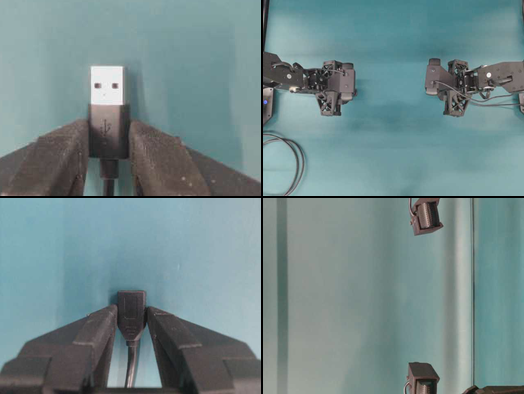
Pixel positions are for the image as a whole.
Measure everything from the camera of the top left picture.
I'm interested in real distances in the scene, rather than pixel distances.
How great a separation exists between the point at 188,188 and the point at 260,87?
79mm

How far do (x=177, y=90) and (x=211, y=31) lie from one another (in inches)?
0.82

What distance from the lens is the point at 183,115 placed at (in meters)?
0.159

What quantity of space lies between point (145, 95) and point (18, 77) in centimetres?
4.0

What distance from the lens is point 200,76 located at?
0.157 m

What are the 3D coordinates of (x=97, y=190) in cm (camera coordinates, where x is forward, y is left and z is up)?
(17.1, 1.1, -3.2)

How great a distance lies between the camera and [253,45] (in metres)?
0.156

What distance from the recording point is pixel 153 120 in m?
0.158

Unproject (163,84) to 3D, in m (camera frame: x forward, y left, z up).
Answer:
(0.157, -0.010, 0.004)

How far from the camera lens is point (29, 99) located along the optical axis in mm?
157

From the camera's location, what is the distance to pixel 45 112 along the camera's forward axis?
0.515 ft

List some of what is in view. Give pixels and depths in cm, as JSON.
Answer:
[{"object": "USB", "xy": [106, 89], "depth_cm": 16.2}]

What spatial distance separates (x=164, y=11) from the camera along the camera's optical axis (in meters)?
0.154

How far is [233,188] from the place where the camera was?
89 millimetres

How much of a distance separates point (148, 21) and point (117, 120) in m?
0.033
